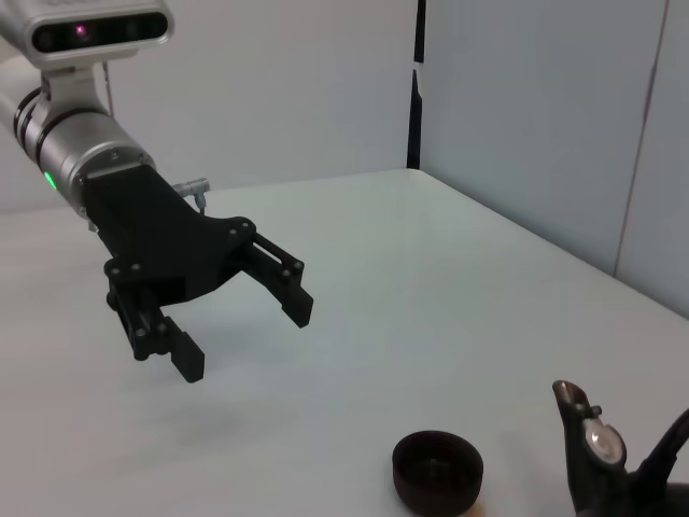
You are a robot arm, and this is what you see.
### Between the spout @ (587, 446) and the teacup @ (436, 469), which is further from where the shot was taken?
the teacup

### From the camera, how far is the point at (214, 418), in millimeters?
roughly 439 millimeters

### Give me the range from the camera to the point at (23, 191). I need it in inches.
roughly 29.6 inches

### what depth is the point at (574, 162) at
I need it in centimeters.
roughly 68.7 centimeters

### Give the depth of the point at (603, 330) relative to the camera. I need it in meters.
roughly 0.561 meters

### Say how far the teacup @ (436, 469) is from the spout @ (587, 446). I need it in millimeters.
roughly 108 millimeters

